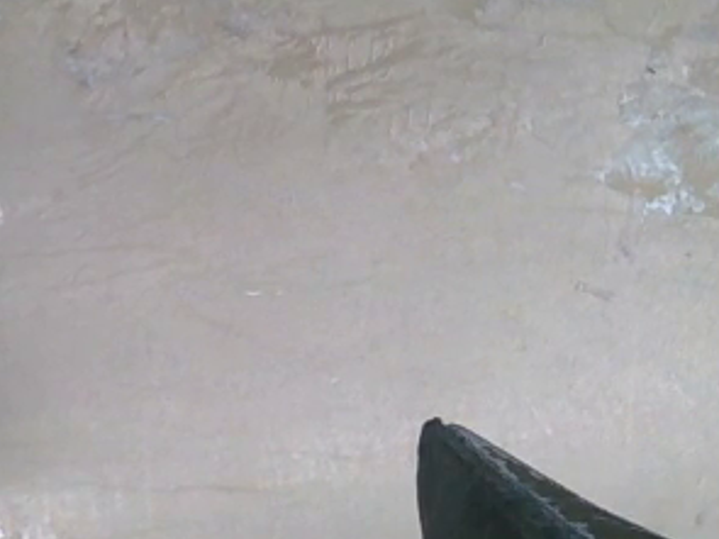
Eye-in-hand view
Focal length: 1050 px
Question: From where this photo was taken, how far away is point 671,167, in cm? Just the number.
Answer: 40.5

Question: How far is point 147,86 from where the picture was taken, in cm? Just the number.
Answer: 38.8

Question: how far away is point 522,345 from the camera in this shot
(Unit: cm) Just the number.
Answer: 38.1

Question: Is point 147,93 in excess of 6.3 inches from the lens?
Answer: yes

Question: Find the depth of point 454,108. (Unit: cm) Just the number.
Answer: 40.1

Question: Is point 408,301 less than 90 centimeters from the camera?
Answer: yes

